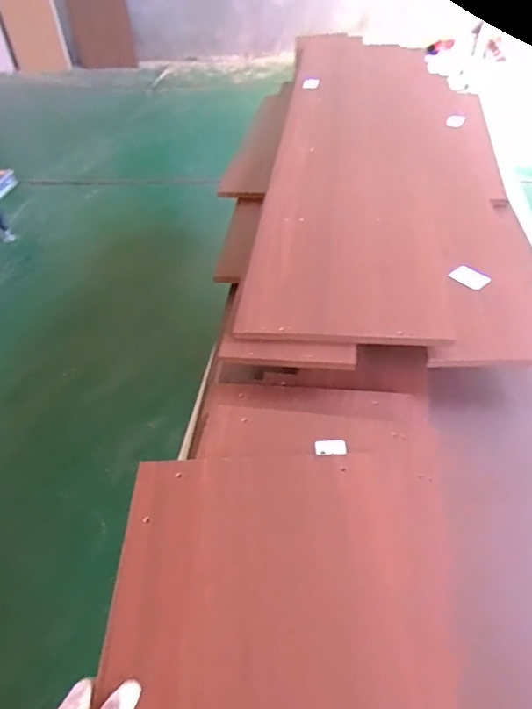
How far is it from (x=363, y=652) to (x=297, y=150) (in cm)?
111.8

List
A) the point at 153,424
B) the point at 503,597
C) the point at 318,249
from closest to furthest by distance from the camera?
the point at 503,597 → the point at 318,249 → the point at 153,424

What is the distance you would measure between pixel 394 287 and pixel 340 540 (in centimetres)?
46.8

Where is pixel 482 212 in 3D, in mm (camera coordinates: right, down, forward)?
(481, -315, 1094)

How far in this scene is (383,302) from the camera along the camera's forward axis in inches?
33.79

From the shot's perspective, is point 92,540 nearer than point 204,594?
No

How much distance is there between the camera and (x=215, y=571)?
0.586 meters

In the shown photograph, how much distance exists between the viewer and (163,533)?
0.618 meters

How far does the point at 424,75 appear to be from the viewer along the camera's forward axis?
1751mm

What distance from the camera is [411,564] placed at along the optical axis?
1.940 feet

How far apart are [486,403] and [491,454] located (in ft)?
0.329

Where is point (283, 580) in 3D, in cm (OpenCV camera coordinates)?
(2.1, 26.6, 57.9)

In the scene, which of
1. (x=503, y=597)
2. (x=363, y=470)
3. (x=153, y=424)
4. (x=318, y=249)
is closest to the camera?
(x=503, y=597)

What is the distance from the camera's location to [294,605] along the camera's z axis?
56.4 centimetres

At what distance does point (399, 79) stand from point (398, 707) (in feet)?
5.944

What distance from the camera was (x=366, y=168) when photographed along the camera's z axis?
118.2 cm

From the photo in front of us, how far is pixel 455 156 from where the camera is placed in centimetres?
131.8

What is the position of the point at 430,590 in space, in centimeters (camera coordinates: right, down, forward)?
(19.1, 27.4, 57.2)

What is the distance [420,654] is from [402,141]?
4.018ft

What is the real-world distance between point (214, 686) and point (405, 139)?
1.323 metres

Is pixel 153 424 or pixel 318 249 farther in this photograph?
pixel 153 424

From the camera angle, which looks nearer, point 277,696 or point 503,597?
point 277,696

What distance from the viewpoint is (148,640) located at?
541mm
